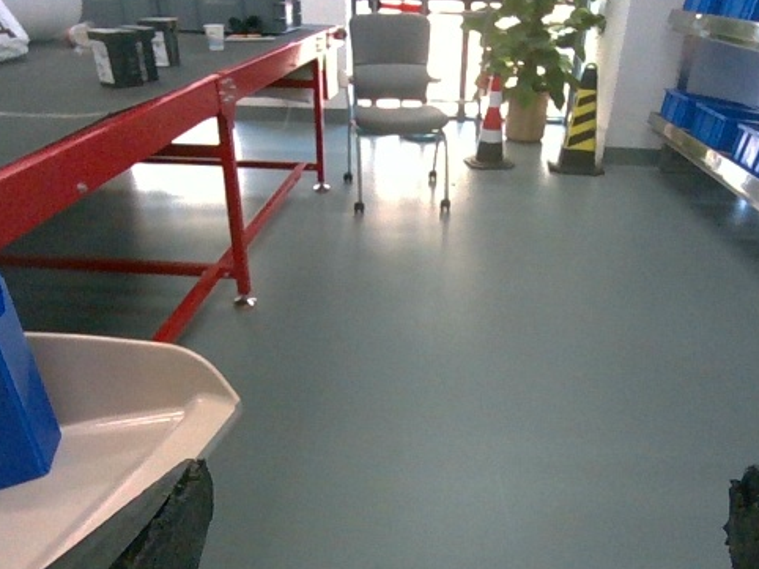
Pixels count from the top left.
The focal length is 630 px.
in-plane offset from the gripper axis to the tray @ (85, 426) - left 0.164 m, down 0.111 m
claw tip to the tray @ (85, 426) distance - 0.251 m
